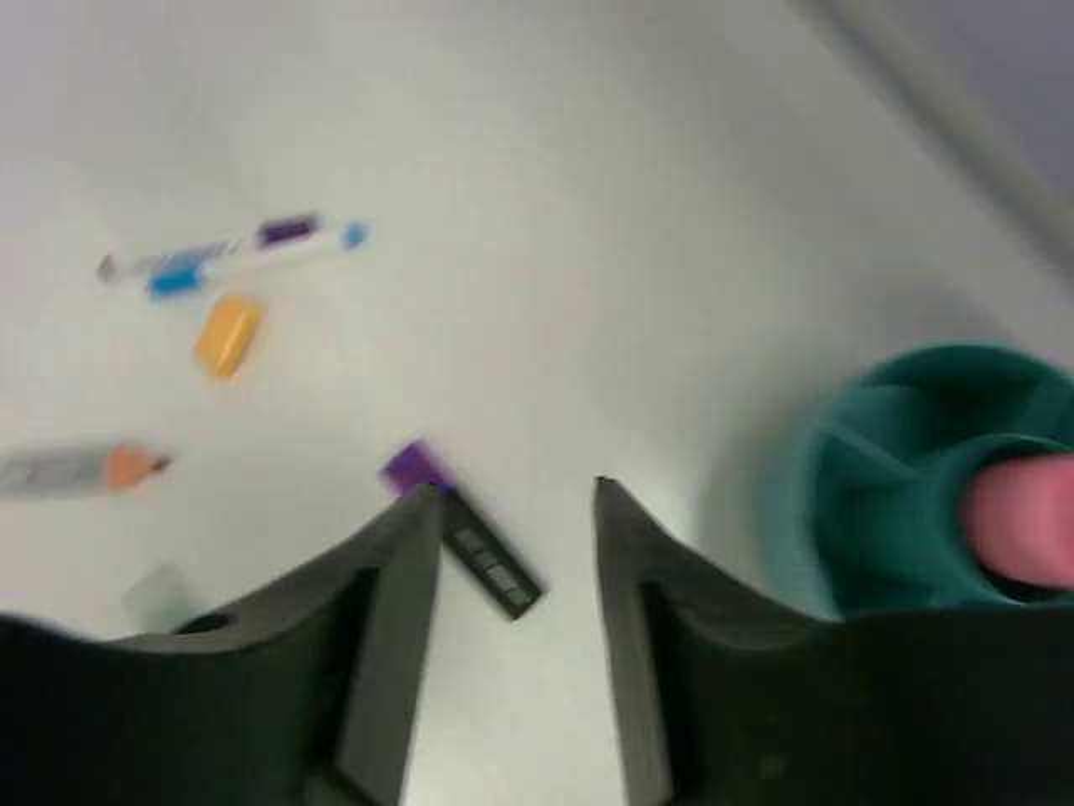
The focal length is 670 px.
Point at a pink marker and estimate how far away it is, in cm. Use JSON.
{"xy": [1024, 504], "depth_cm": 21.2}
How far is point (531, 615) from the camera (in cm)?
34.2
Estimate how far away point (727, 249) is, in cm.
38.2
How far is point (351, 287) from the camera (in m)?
0.38
